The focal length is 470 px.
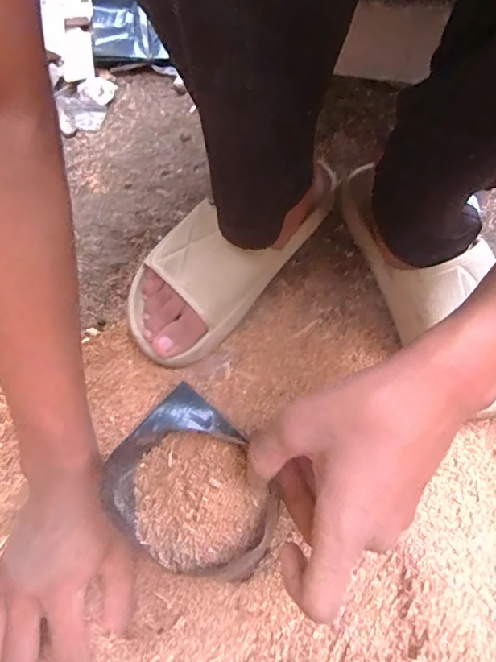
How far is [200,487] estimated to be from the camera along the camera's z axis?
292 mm

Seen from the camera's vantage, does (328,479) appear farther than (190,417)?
No

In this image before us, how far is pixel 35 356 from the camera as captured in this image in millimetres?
297

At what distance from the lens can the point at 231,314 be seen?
44.0cm

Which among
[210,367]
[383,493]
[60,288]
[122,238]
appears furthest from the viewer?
[122,238]

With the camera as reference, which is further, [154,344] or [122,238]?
[122,238]

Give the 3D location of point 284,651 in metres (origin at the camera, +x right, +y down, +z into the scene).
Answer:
(0.024, 0.213, 0.313)

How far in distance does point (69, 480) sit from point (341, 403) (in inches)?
8.29

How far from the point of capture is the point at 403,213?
426mm

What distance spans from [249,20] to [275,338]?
0.856 feet

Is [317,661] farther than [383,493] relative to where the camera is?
Yes

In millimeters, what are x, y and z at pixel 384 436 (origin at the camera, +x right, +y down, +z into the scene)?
(66, 51, 228)

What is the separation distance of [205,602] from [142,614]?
47 millimetres

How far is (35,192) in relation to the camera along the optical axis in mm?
270

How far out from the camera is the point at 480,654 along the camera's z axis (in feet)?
0.925

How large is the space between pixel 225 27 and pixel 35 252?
17.5cm

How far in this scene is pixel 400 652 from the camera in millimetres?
288

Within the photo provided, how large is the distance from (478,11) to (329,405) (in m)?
0.353

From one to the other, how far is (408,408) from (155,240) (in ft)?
1.174

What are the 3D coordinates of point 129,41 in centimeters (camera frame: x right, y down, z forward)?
(-15.0, -36.4, 59.3)

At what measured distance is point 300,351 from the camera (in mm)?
445

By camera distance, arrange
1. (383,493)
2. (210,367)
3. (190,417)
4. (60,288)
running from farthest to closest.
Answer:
(210,367) → (190,417) → (60,288) → (383,493)

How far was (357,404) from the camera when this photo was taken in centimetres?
23.4
